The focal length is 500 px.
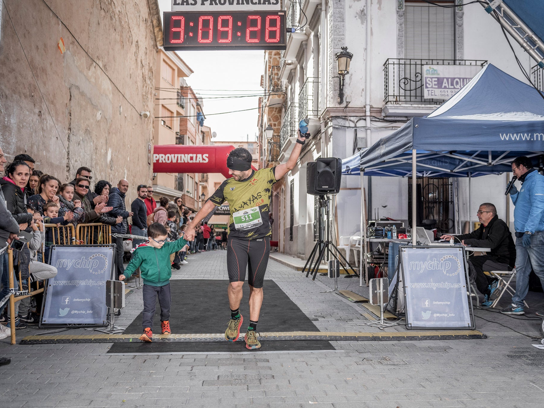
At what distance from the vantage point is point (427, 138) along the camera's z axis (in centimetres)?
650

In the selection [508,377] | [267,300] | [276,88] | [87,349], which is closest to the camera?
[508,377]

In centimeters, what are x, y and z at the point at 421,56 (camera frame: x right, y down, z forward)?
(431, -426, 1439)

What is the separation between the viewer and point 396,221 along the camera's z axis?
1145cm

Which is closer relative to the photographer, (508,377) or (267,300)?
(508,377)

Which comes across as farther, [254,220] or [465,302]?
[465,302]

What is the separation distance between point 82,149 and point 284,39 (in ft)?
18.0

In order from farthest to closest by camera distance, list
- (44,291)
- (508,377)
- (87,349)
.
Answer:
(44,291), (87,349), (508,377)

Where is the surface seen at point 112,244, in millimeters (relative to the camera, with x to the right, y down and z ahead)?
(-1929, 492, 6038)

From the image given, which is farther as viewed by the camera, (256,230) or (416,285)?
(416,285)

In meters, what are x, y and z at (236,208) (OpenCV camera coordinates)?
(-0.37, 0.05, 5.21)

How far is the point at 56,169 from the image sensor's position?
1028cm

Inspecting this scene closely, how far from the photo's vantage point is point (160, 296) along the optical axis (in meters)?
5.49

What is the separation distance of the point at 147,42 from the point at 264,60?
1780 centimetres

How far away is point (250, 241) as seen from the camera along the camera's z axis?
515 cm

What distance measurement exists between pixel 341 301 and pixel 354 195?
625cm

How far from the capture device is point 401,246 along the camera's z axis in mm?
6152

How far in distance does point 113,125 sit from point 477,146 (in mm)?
11605

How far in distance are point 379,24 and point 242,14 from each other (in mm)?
5406

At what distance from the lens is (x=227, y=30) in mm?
10521

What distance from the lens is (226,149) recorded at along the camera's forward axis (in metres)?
22.4

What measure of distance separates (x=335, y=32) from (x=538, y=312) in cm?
982

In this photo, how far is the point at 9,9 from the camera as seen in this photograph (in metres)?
7.86
